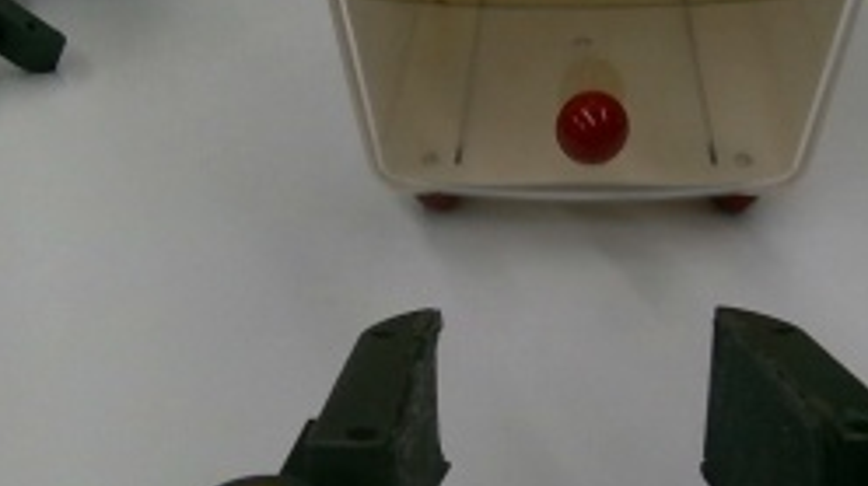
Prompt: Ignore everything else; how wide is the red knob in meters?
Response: 0.019

